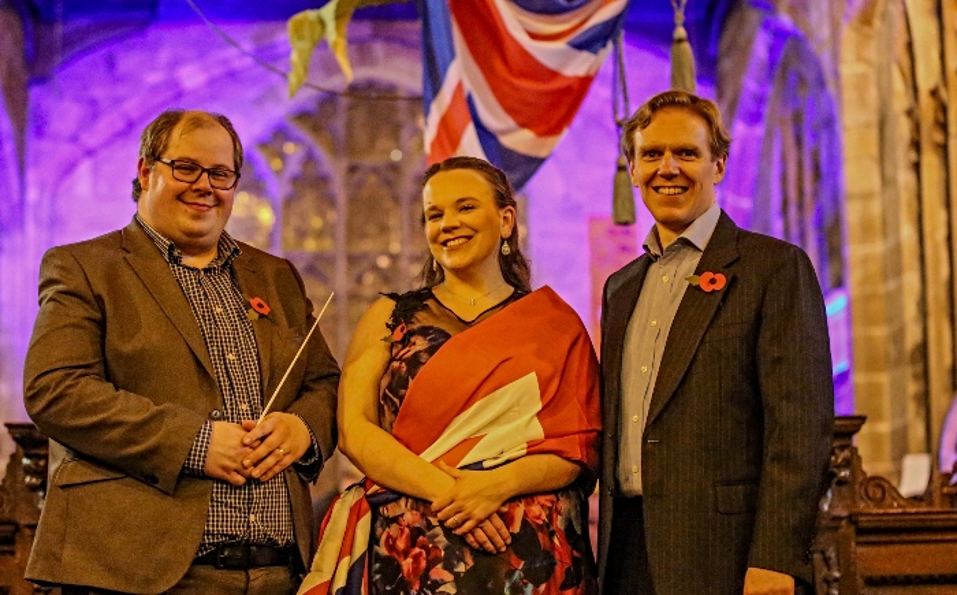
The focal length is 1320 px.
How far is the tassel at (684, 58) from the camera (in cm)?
581.6
